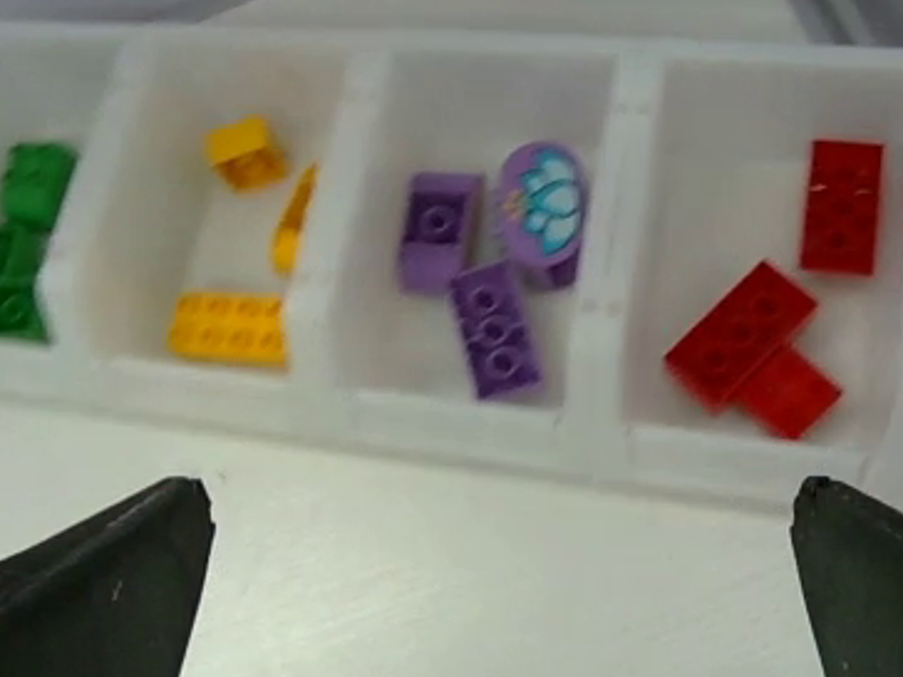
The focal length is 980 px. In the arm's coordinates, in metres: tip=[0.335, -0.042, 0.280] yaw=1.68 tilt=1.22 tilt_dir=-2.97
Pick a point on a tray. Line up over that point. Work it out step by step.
Tray: at (455, 422)
Where the gripper would land: (630, 642)
Error right in the picture: about -0.064 m
Error up in the picture: about 0.085 m
Picture right, in the arm's axes = (cos(yaw), sin(yaw)) = (cos(1.68), sin(1.68)) = (-0.109, 0.994)
Picture up, in the arm's axes = (-sin(yaw), cos(yaw)) = (-0.994, -0.109)
Move = error right * picture right + error up * picture up = -0.064 * (-0.109, 0.994) + 0.085 * (-0.994, -0.109) = (-0.078, -0.073) m
Target = tip + move = (0.335, -0.042) + (-0.078, -0.073) = (0.257, -0.115) m
Length of the move = sqrt((-0.078)^2 + (-0.073)^2) = 0.107 m
Lined up before the move (within 0.02 m)? 0.107 >= 0.02, so no
